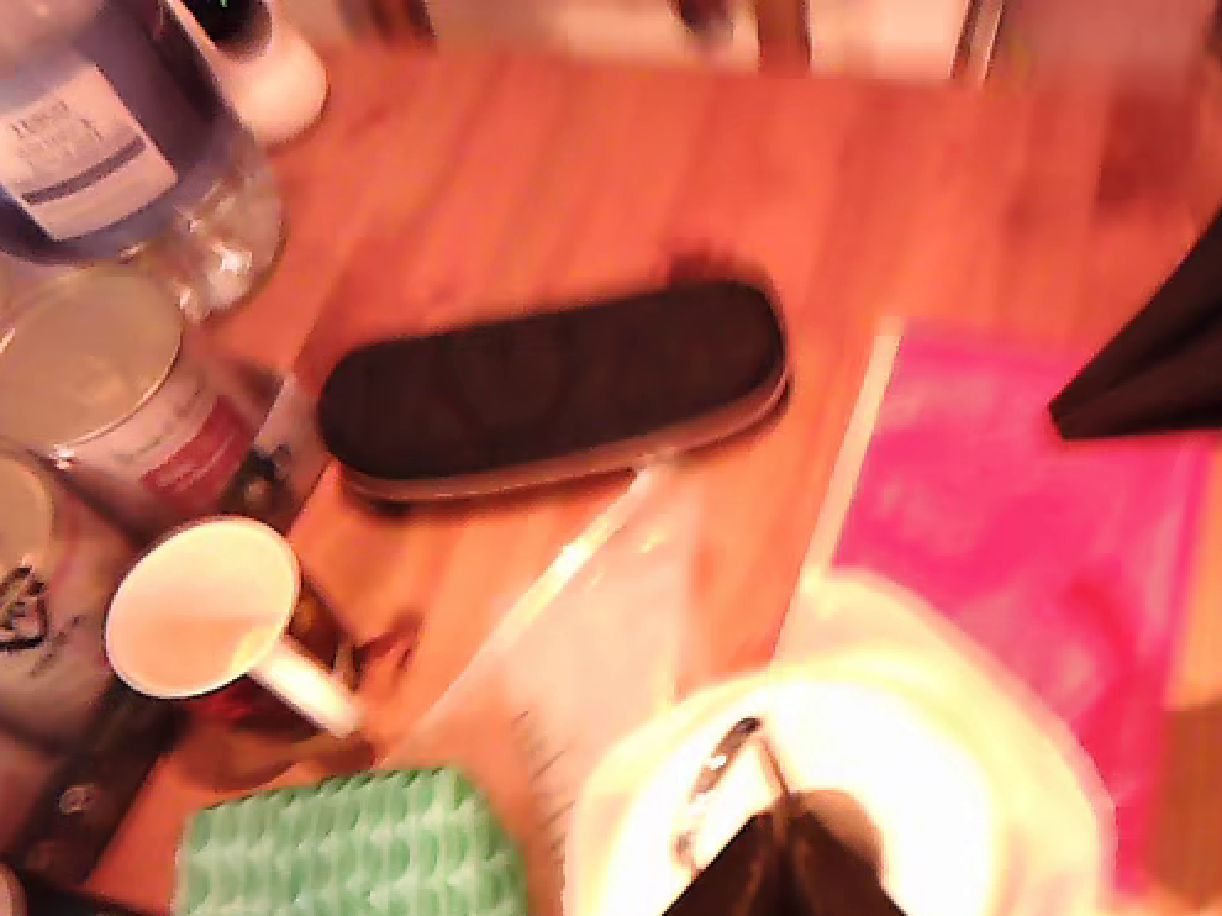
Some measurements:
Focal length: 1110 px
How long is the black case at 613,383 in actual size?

Somewhere around 0.229 m.

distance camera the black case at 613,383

Roughly 0.541 m.

